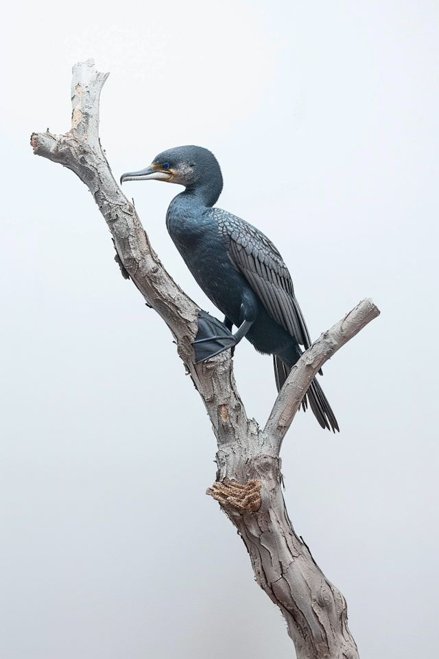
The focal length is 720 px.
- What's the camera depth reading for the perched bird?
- 115.8 centimetres.
